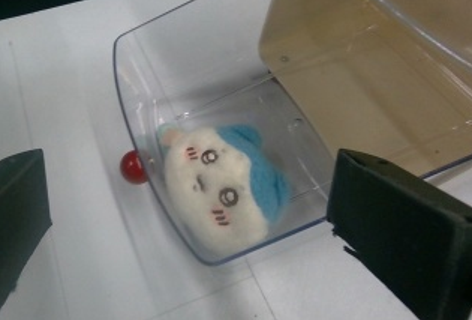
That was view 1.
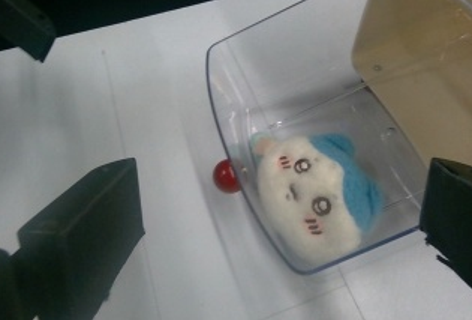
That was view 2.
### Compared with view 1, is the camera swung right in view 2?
no

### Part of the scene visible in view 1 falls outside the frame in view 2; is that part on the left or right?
right

